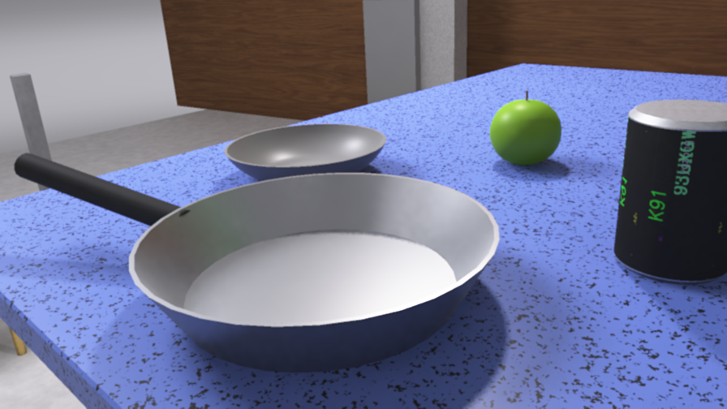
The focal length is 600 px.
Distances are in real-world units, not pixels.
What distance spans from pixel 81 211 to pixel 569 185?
48.0 centimetres

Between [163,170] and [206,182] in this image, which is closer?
[206,182]

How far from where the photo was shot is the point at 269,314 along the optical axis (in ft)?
1.251

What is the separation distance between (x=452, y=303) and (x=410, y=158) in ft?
1.236

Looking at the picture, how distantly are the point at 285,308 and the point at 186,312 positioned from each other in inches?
3.49

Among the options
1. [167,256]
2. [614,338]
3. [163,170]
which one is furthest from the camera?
[163,170]

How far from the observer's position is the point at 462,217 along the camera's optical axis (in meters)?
0.439

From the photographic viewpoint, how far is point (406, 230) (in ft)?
1.577

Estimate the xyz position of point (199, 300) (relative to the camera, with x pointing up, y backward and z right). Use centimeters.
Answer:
(-6.5, -40.3, -11.0)

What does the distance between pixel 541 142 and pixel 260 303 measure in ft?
1.171

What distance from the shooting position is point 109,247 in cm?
50.4

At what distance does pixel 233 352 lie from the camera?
1.069 feet

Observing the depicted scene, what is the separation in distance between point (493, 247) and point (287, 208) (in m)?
0.202

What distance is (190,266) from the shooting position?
1.422 feet

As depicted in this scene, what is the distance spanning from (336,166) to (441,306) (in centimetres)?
27.4

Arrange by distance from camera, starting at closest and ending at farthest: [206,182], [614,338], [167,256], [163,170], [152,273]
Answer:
[614,338]
[152,273]
[167,256]
[206,182]
[163,170]

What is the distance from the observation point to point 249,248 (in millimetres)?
477

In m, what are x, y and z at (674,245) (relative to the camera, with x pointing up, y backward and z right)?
(-0.026, -0.386, 0.200)

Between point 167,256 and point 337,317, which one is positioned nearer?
point 337,317

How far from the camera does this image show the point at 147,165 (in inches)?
28.71

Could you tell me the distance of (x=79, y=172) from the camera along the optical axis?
489 mm

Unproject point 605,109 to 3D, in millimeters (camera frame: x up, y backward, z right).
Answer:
(138, -876, 354)

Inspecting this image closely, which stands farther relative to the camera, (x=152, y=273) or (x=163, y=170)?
(x=163, y=170)
